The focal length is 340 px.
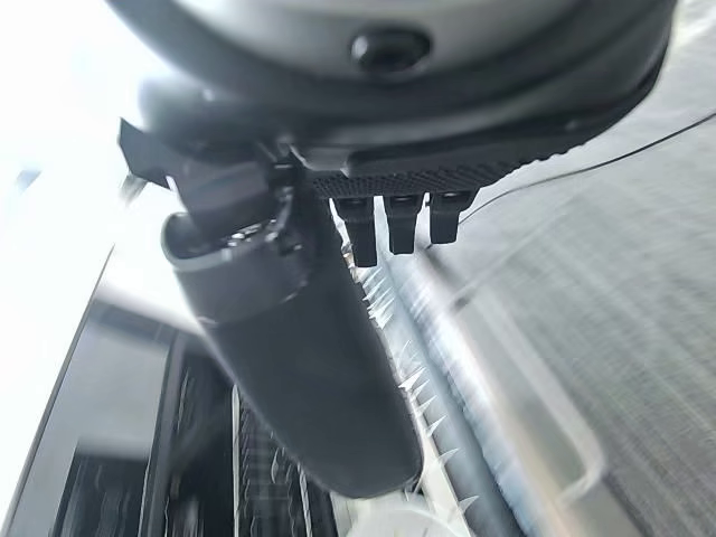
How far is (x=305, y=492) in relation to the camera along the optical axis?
433 millimetres

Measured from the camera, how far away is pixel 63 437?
0.958ft

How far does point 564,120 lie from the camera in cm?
5.1

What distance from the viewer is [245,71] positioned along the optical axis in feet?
0.152

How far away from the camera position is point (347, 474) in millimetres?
89

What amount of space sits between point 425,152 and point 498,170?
1.9cm

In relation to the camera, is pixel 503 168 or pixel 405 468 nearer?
pixel 503 168

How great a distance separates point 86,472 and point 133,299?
202 millimetres

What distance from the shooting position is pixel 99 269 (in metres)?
0.395

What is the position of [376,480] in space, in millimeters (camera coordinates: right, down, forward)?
(5, 54, 92)

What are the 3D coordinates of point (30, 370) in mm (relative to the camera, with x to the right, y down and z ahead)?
(-279, 78, 288)

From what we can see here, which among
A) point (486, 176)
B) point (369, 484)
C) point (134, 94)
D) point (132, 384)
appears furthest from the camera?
point (132, 384)

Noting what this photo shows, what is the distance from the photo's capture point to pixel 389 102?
49 mm

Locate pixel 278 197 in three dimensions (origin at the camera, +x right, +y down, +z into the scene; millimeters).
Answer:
(-15, -16, 64)

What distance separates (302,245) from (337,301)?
0.62 inches

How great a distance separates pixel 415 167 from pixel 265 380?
0.179 ft

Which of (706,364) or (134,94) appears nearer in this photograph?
(134,94)

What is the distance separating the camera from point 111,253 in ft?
1.408

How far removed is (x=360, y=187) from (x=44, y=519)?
35.7 centimetres

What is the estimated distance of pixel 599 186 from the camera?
72.9 centimetres

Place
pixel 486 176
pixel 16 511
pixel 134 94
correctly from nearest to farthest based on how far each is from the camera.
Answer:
pixel 134 94, pixel 486 176, pixel 16 511

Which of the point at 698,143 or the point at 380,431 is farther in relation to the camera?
the point at 698,143
